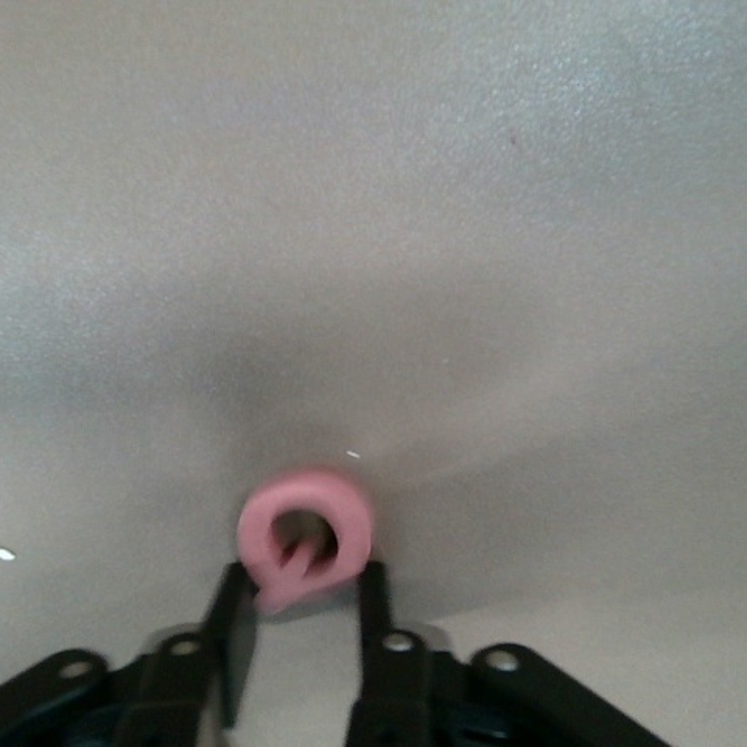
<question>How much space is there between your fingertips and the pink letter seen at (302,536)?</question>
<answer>0.9 in</answer>
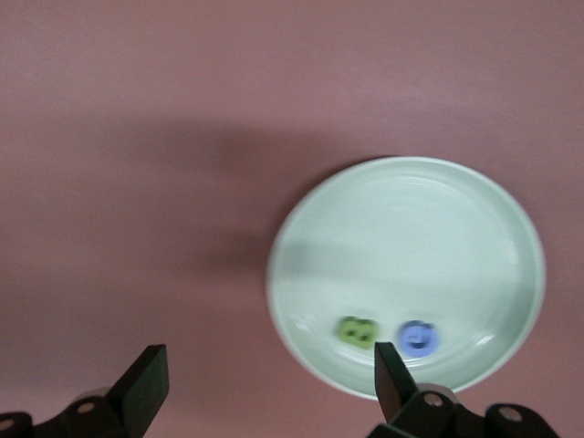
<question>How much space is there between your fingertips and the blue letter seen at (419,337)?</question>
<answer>6.7 in</answer>
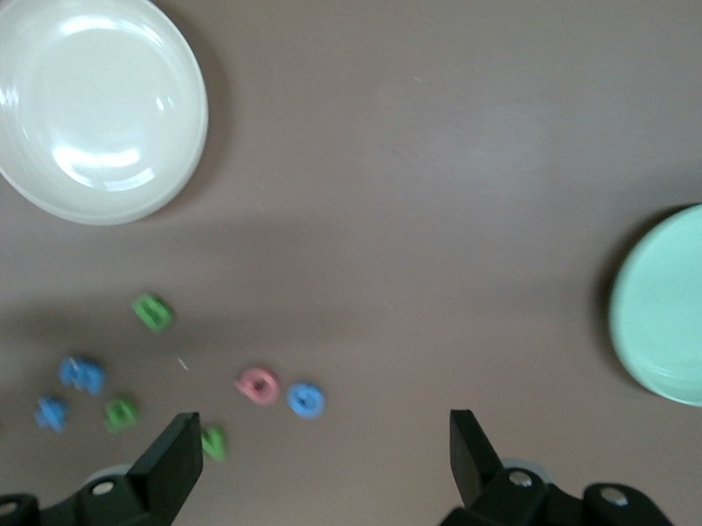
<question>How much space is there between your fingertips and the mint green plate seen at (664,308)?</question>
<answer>15.8 in</answer>
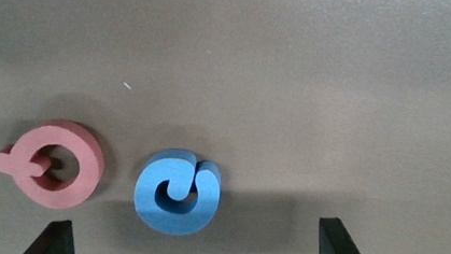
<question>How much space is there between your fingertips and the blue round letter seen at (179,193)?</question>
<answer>0.9 in</answer>
